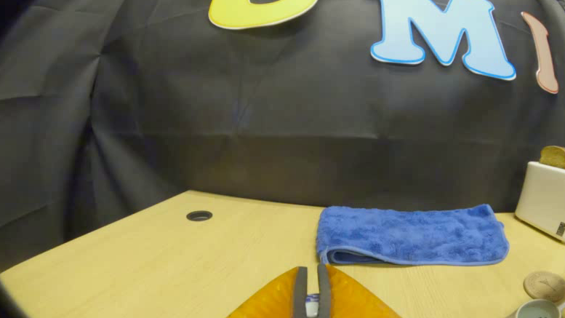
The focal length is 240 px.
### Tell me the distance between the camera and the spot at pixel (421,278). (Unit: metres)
About 0.26 m.

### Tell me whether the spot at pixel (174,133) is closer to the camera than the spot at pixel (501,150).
Nope.

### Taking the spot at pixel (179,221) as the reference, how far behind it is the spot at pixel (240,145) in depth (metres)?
About 0.14 m.

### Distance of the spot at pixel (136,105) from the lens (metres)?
About 0.65 m.

